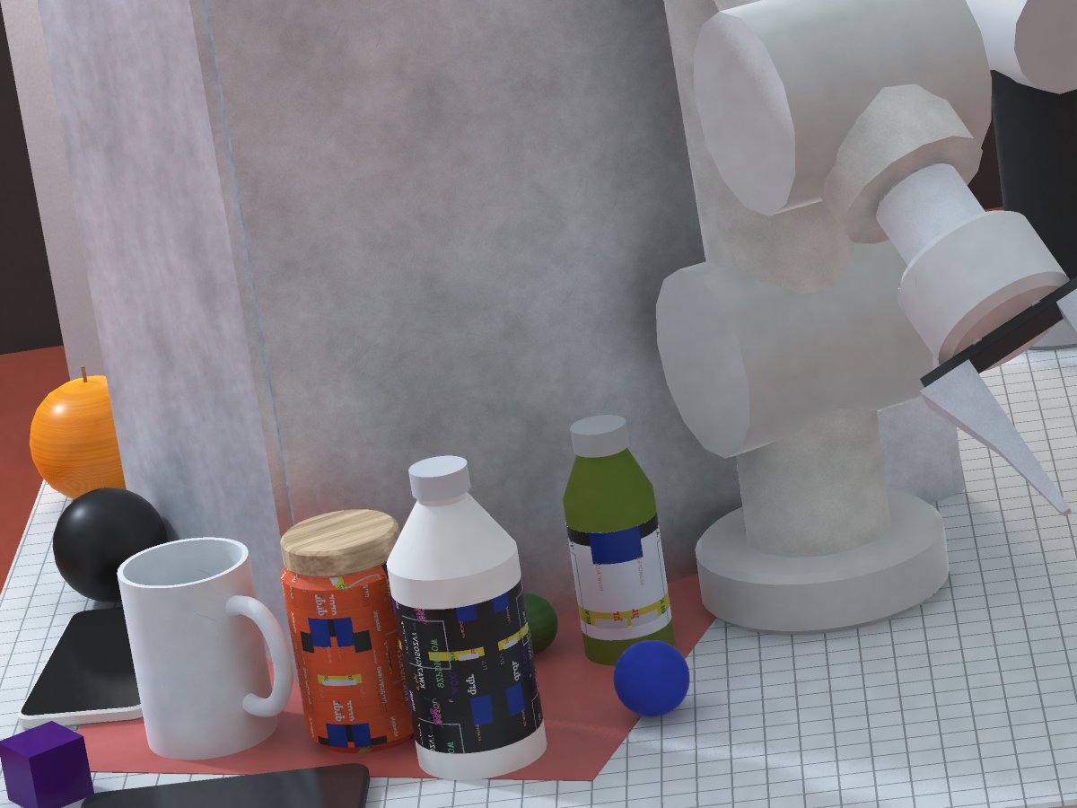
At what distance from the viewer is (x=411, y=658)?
2269 mm

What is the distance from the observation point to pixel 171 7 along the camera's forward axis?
2.33 m

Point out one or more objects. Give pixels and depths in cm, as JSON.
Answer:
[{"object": "cube", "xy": [46, 767], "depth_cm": 230.9}, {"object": "jar", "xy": [345, 630], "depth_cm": 230.1}]

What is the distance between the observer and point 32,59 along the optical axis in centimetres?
368.5

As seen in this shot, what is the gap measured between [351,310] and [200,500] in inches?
7.75

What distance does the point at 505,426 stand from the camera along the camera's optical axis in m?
2.43

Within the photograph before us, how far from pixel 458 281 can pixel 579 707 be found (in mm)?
240

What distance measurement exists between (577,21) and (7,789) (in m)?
0.51

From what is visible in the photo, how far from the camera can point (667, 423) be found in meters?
2.47

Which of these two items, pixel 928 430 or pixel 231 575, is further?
pixel 928 430

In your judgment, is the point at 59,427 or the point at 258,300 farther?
the point at 59,427

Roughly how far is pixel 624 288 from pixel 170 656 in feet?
1.07

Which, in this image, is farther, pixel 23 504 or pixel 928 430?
pixel 23 504

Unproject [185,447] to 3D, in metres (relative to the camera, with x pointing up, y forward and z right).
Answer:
(-0.025, 2.515, -0.200)

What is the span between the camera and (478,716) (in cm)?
226.5

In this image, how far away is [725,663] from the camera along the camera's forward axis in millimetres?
2378

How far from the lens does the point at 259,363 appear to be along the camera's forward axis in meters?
2.36

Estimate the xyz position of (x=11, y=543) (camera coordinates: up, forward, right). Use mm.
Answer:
(-159, 5082, -602)
